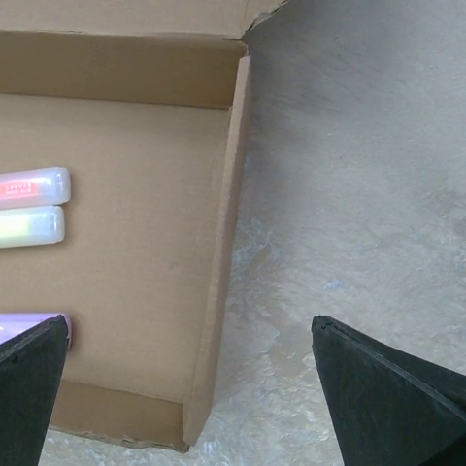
If the yellow highlighter at column 16, row 227 were exchanged with the overhanging lid at column 214, row 21, would the yellow highlighter at column 16, row 227 have to travel leftward in the camera's view?
Answer: no
If this photo were turned upside down, which would then appear lower in it: the overhanging lid at column 214, row 21 or the yellow highlighter at column 16, row 227?
Answer: the overhanging lid
If a pointer landed on the yellow highlighter at column 16, row 227 when it was meant for the overhanging lid at column 214, row 21, which direction would correct it, right or left?
Answer: right
Would the test x < width / 2 evaluate to true for the cardboard at column 114, row 102?
Answer: yes
